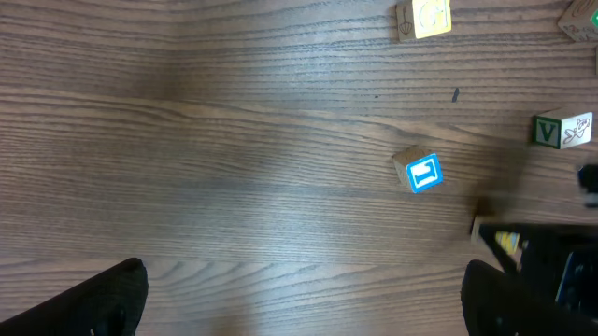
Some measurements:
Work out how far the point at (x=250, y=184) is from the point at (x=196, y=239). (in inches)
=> The distance is about 3.2 inches.
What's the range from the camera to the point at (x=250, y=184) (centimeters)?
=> The depth is 29.2 centimeters.
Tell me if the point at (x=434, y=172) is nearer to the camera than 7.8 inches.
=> No
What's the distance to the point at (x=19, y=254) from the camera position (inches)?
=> The point at (x=19, y=254) sits about 11.3 inches away.
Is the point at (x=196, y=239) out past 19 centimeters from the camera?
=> Yes
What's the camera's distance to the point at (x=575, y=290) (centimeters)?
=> It's roughly 22.0 centimeters from the lens.
